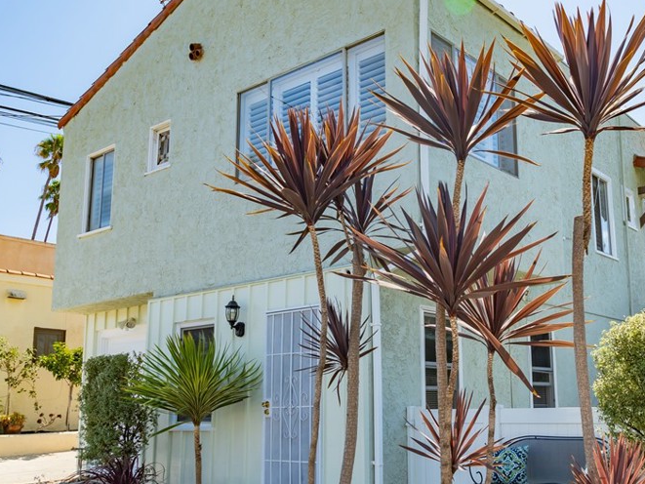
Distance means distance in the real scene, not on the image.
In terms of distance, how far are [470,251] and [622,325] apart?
11.2 feet

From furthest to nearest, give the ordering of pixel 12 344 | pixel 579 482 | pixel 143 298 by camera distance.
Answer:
pixel 12 344
pixel 143 298
pixel 579 482

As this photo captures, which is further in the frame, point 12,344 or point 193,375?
point 12,344

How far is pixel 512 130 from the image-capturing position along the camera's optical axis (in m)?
10.7

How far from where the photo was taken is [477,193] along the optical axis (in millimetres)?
9435

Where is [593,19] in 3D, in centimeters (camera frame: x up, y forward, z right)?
(116, 358, 141)

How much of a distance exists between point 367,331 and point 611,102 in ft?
16.7

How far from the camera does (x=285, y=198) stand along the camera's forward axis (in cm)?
527

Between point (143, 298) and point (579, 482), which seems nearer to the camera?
point (579, 482)

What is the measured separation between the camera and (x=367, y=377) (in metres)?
8.19

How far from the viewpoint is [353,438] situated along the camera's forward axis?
5245 millimetres

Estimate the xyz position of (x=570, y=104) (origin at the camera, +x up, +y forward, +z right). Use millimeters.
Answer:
(730, 3661, 1318)

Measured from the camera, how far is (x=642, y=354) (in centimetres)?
614

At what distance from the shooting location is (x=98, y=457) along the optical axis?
9931 mm

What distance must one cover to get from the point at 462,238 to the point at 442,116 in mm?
979

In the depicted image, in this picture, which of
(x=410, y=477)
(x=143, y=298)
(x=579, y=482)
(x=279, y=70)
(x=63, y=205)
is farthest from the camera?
(x=63, y=205)

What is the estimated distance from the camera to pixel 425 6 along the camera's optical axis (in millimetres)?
8794

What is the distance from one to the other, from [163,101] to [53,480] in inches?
287

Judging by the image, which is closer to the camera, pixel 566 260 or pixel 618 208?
pixel 566 260

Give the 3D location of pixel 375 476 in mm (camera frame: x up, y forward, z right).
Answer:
(-2705, 7969, 608)

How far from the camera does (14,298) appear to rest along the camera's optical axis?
2204 centimetres

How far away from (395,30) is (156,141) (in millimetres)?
5740

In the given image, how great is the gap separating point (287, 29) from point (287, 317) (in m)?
4.31
